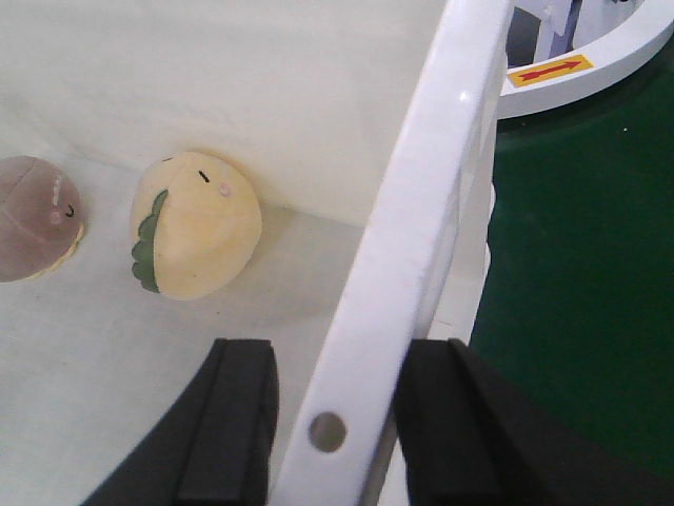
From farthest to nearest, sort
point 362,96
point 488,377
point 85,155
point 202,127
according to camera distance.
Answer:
point 85,155 → point 202,127 → point 362,96 → point 488,377

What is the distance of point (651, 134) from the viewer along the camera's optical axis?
44.7 centimetres

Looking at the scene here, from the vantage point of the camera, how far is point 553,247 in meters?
0.415

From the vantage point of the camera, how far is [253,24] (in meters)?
0.180

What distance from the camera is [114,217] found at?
14.46 inches

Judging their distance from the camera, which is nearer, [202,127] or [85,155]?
[202,127]

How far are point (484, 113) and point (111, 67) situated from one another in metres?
0.205

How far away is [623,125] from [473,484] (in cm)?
46.6

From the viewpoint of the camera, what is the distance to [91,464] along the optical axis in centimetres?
31.2

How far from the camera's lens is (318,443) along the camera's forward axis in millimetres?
87

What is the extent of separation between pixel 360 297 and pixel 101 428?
11.14 inches

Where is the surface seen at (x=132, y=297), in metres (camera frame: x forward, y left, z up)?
(0.340, 0.133, -0.040)

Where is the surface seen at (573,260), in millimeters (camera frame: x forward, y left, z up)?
(407, -183, -19)

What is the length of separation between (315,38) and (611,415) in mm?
318

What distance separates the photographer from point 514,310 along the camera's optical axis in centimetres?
38.8

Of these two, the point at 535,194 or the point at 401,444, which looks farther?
the point at 535,194

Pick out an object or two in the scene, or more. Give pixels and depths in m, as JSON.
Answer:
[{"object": "red arrow label", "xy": [548, 73], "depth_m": 0.460}]

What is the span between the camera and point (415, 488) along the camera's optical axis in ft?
0.272
